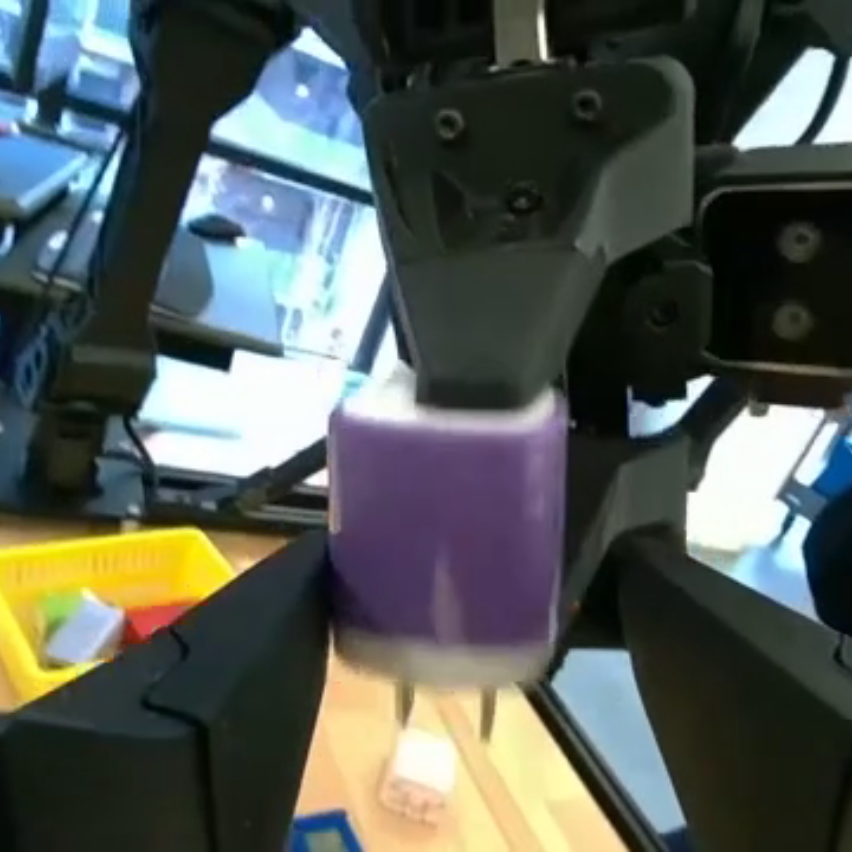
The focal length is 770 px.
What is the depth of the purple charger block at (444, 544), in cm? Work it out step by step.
Real size ≈ 3.5 cm
Opposite edges: (441, 684), (448, 412)
Apparent size = √((448 - 441)² + (684 - 412)²) = 272 px
Depth = focal length · real size / apparent size = 770 · 3.5 / 272 = 9.9 cm
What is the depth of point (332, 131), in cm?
338.6
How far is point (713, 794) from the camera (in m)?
0.080
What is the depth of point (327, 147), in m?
3.415
